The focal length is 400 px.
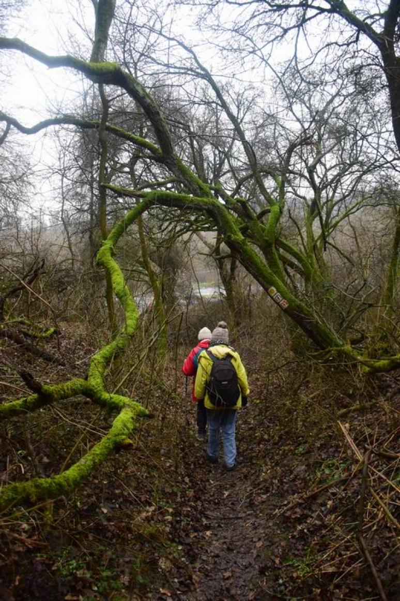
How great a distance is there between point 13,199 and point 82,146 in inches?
145

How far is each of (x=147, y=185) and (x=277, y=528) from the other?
586 centimetres

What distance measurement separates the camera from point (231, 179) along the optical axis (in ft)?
54.0

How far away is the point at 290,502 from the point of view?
4715 millimetres

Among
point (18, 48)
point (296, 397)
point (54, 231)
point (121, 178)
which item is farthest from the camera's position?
point (54, 231)

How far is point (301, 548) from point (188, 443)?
316 cm

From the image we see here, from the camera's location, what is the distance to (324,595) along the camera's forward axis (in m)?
3.29

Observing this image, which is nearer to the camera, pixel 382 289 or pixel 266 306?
pixel 382 289

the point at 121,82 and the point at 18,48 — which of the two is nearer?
the point at 18,48

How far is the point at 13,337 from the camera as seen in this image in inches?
212

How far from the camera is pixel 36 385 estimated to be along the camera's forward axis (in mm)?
2688

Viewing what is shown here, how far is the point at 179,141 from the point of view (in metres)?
8.45

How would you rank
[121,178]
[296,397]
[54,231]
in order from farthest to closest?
[54,231], [121,178], [296,397]

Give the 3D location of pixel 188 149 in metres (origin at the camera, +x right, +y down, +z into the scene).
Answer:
(-0.38, -5.17, 13.79)

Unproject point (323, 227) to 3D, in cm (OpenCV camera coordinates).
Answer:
(306, -181, 1001)

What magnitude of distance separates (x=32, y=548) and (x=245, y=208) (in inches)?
269

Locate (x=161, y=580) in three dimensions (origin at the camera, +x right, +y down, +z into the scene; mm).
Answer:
(-353, 2559, 3693)

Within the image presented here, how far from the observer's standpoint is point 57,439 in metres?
4.31

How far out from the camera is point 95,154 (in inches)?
418

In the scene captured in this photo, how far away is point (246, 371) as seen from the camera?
460 inches

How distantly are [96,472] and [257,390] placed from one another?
568 cm

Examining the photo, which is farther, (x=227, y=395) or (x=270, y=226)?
(x=270, y=226)

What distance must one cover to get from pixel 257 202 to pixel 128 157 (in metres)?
5.11
